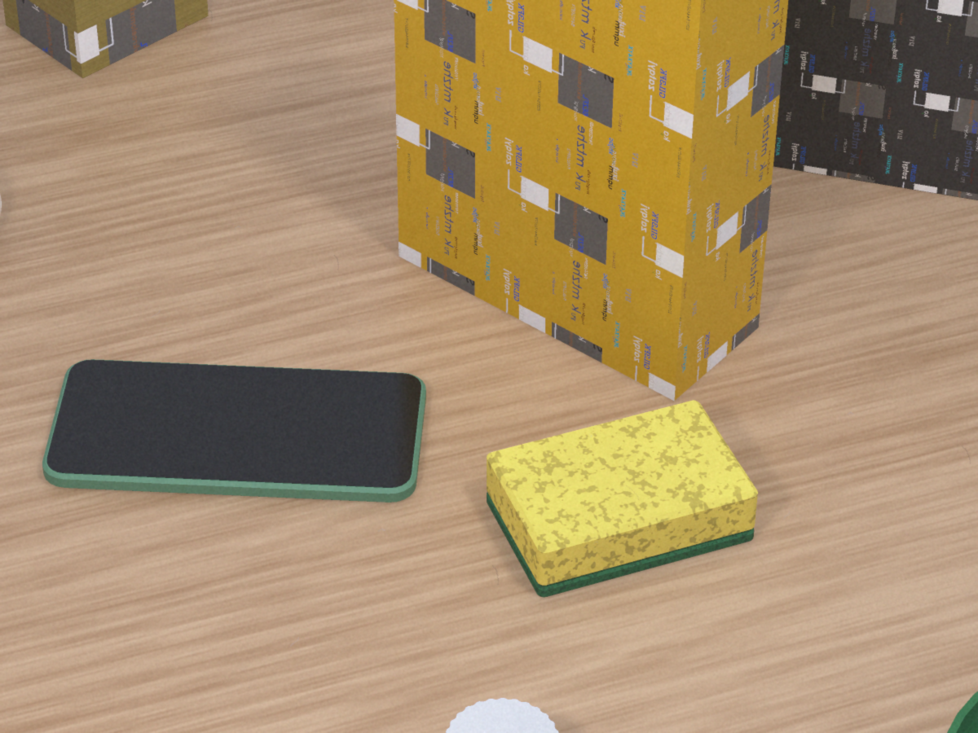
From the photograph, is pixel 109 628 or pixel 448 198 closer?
pixel 109 628

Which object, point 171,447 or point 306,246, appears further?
point 306,246

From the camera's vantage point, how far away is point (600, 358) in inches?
48.97

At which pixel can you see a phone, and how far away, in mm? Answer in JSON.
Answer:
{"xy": [237, 431], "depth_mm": 1199}

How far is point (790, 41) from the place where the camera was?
1305 millimetres

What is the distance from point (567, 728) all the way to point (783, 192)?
0.357 metres

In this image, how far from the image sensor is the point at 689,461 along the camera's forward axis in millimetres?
1157

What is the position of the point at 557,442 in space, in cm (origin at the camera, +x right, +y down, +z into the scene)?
(2.9, 3.2, 116.5)

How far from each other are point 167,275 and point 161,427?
11.3cm

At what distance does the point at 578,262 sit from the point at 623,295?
25 mm

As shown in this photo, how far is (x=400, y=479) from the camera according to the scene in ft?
3.861

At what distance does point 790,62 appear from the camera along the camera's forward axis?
4.306ft

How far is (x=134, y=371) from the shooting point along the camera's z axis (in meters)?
1.227

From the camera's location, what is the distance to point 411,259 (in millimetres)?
1295

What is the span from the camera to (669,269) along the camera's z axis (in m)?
1.182

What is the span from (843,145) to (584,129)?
20.9 centimetres

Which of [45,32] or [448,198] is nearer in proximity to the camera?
[448,198]

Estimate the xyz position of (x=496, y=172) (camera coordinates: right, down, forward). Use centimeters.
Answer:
(0.3, -8.5, 122.3)
